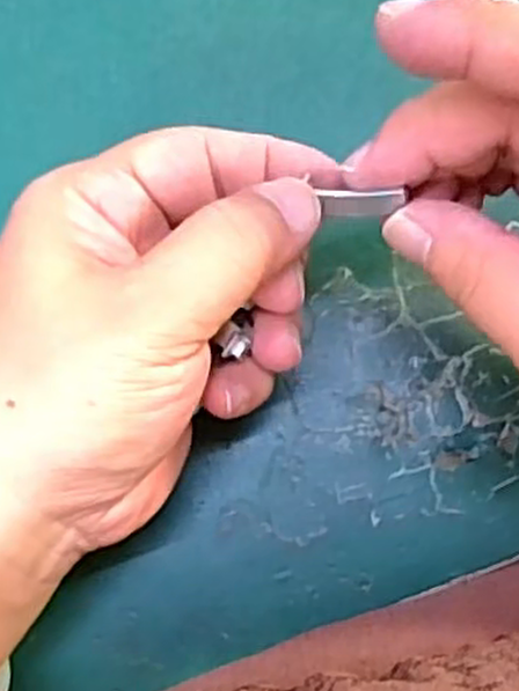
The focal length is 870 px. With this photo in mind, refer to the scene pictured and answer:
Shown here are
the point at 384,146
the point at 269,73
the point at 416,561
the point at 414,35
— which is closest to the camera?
the point at 414,35

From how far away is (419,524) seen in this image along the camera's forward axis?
260mm

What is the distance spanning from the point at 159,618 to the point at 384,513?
75 mm

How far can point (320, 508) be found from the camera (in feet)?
0.857

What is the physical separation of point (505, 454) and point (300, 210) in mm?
105

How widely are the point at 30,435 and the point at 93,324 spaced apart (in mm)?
27

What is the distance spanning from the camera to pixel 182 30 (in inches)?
11.36

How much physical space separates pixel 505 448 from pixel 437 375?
31 millimetres

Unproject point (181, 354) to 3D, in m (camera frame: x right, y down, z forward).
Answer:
(-0.017, 0.003, 0.195)

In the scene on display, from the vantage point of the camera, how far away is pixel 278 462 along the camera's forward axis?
264 mm

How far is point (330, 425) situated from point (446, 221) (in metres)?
0.083

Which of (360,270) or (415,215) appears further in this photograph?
(360,270)

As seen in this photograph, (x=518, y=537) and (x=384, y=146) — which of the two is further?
(x=518, y=537)

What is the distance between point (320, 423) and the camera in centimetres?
26.6

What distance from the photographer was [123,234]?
0.215 metres

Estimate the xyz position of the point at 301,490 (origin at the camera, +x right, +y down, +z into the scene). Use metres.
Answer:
(0.013, 0.044, 0.263)

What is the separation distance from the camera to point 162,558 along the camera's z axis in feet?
0.857

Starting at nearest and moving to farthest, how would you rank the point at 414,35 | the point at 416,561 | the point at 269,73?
1. the point at 414,35
2. the point at 416,561
3. the point at 269,73

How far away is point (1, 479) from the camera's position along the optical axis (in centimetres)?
19.2

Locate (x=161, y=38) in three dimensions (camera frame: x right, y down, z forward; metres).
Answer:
(-0.029, -0.092, 0.288)

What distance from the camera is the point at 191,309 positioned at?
193 millimetres

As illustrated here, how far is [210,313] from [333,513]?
93 millimetres

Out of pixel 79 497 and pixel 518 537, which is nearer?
pixel 79 497
